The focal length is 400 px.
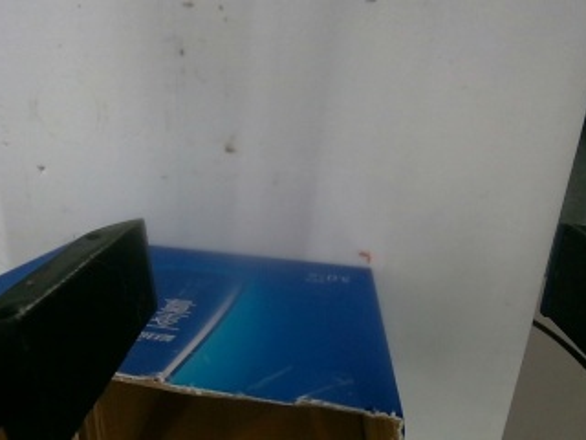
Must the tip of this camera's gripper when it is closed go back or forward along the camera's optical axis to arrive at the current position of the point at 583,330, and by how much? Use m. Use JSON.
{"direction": "back", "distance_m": 0.032}

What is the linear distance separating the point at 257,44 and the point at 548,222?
0.253 m

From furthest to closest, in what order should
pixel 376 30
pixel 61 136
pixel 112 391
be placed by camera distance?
1. pixel 61 136
2. pixel 376 30
3. pixel 112 391

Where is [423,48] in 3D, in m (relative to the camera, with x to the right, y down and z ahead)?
(0.090, -0.118, 0.268)

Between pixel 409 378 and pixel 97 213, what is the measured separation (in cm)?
29.7

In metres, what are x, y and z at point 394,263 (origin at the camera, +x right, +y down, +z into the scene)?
(0.081, 0.034, 0.314)

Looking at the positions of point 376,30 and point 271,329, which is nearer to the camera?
point 271,329

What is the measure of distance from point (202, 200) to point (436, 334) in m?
0.222

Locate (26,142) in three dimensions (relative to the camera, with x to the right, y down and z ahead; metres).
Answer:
(-0.209, -0.061, 0.315)

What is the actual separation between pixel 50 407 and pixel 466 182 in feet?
0.946

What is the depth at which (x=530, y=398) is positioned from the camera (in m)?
1.029

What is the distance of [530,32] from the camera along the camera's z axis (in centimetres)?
25.9

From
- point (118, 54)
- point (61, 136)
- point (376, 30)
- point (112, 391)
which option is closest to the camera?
point (112, 391)

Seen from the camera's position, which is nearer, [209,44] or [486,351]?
[209,44]

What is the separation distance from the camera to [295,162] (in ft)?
0.980

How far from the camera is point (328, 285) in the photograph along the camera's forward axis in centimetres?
28.1

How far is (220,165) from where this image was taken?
0.305m

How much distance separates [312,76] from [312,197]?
0.088 metres

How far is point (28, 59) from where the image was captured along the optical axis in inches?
11.70

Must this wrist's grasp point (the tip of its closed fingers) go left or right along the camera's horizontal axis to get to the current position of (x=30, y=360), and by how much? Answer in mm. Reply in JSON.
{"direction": "left", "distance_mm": 53}

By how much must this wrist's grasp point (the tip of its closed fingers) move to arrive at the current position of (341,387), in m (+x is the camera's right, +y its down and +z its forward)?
(0.007, 0.069, 0.065)

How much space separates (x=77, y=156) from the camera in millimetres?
315

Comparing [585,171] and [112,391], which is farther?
[585,171]

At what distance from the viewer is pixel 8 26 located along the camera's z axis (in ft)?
0.958

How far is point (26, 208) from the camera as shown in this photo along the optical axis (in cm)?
33.1

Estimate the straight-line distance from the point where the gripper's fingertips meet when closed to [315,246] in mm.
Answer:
204

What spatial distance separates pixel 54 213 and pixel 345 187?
23.8 centimetres
